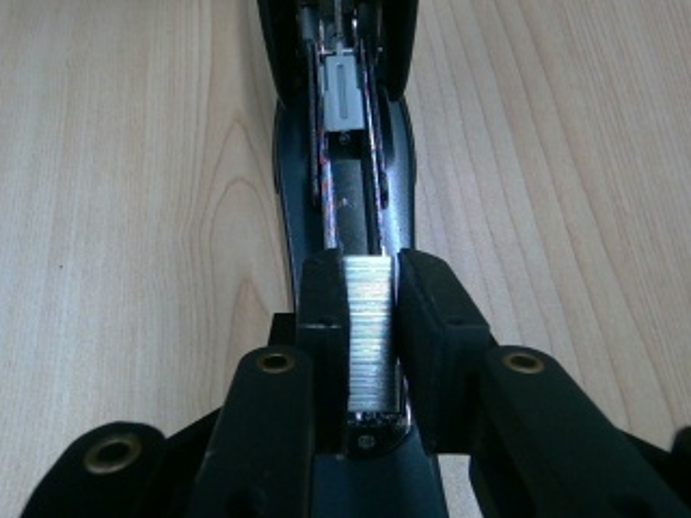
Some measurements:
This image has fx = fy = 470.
Q: Please tell me the depth of the open magazine channel near (348, 203) as seen from the camera. Measure in centimeters. No need to be exact.
A: Depth: 14 centimeters.
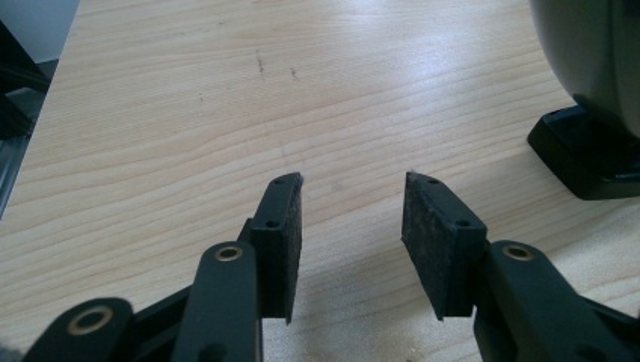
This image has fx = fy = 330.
Q: Please tell me the depth of the black block near (583, 160) as seen from the camera. Measure in centimeters. No need to be exact.
A: Depth: 15 centimeters.
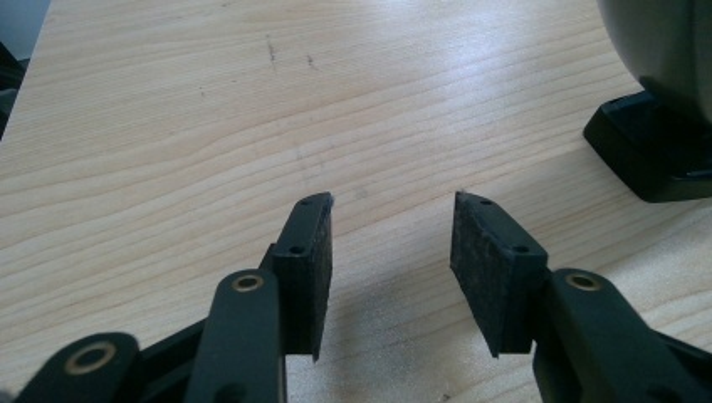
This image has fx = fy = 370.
Q: Please tell me the depth of the stapler near (662, 126) as seen from the camera. Measure in centimeters. No need to be exact.
A: Depth: 14 centimeters.
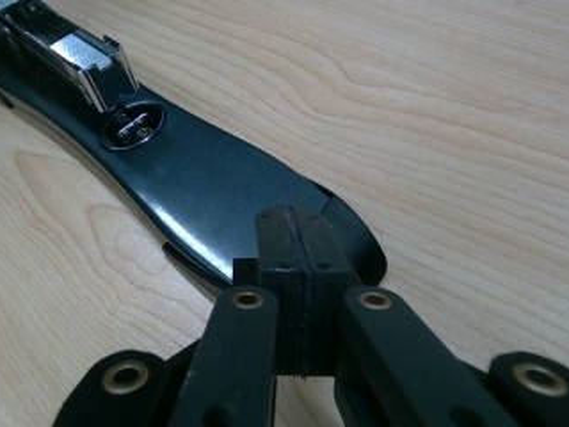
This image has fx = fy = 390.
Q: Please tell me the depth of the metal magazine near (77, 57) as seen from the camera. Measure in centimeters. No need to be exact.
A: Depth: 13 centimeters.
